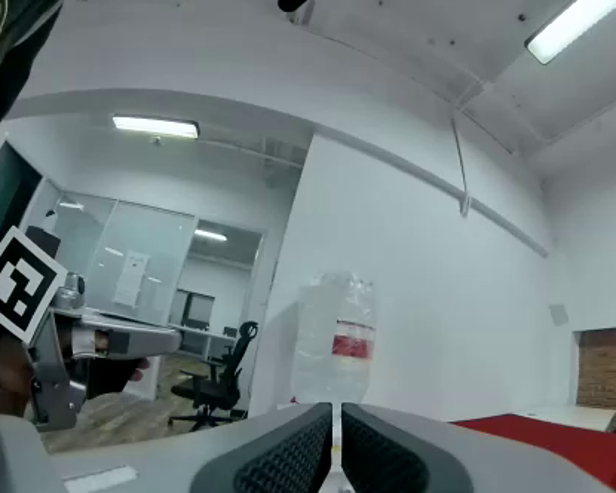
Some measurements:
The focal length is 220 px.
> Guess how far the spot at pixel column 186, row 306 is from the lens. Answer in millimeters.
around 2969 mm
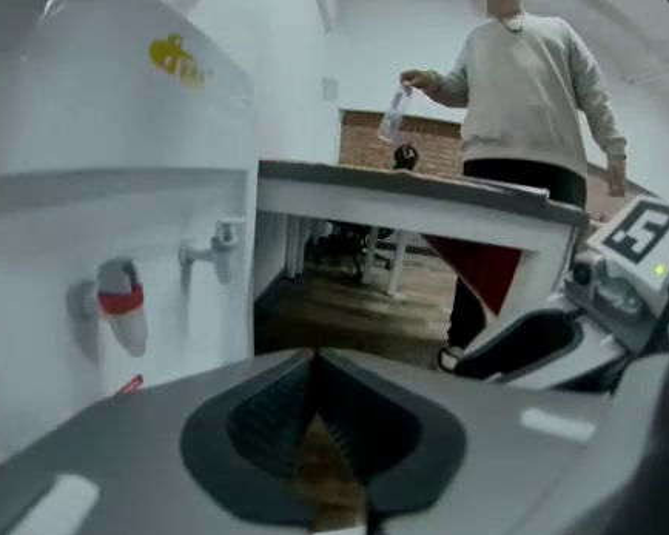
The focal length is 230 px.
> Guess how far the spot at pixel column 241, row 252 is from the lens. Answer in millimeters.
around 272 mm
